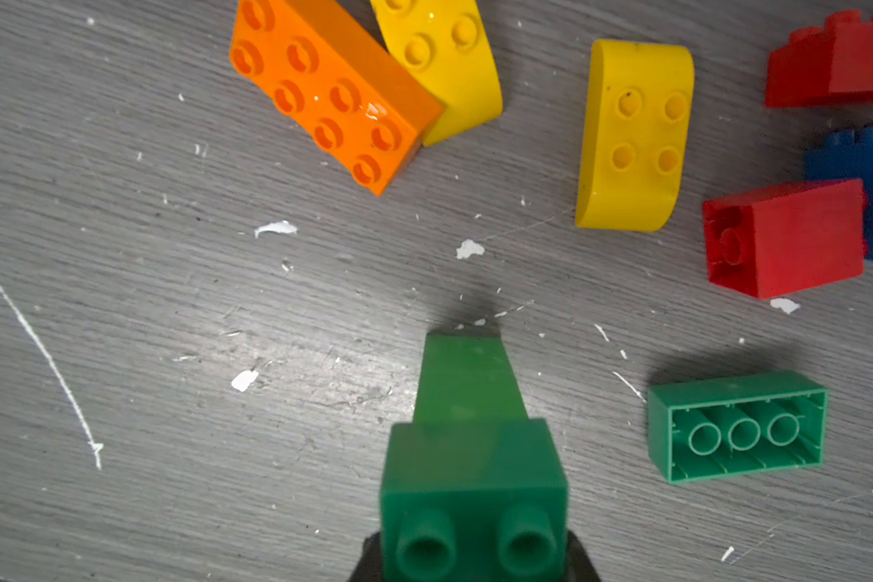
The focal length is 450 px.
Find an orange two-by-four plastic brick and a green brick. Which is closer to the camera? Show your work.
Orange two-by-four plastic brick: at (304, 51), depth ≈ 13.1 cm
Green brick: at (740, 424), depth ≈ 18.3 cm
Comparison: 13.1 < 18.3
Closer to the camera: orange two-by-four plastic brick
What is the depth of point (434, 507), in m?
0.07
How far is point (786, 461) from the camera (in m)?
0.18
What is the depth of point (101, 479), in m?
0.19
